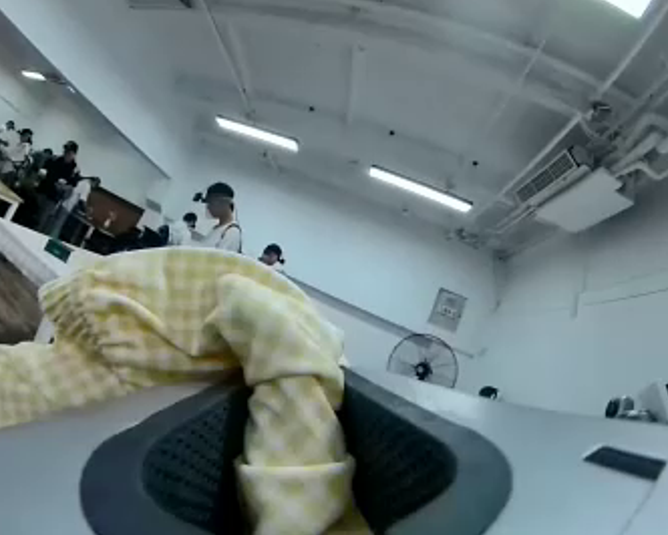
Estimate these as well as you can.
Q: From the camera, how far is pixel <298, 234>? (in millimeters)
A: About 5690 millimeters from the camera.
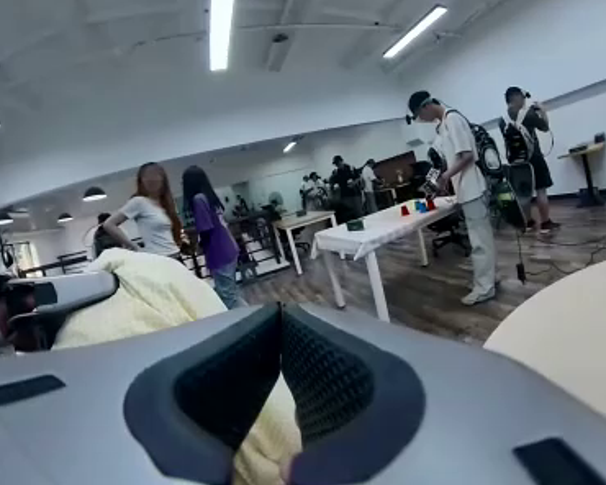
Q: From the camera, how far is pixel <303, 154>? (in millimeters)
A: About 6913 millimeters from the camera.
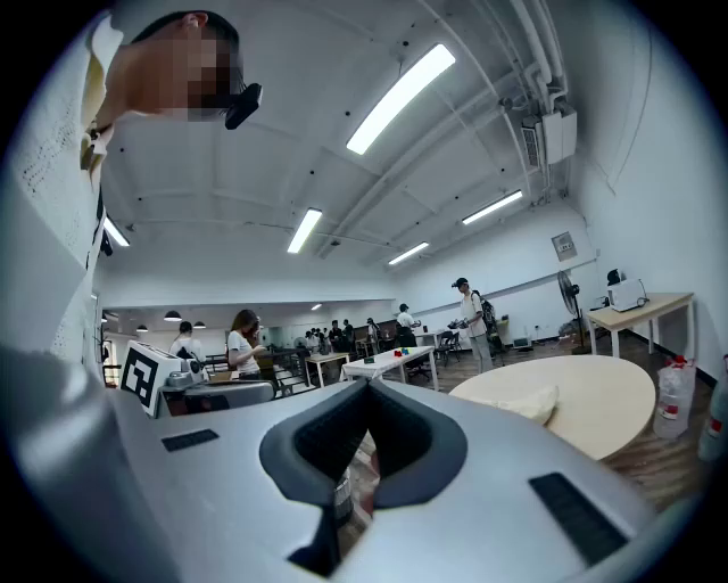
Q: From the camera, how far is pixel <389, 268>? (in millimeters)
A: About 7273 millimeters from the camera.
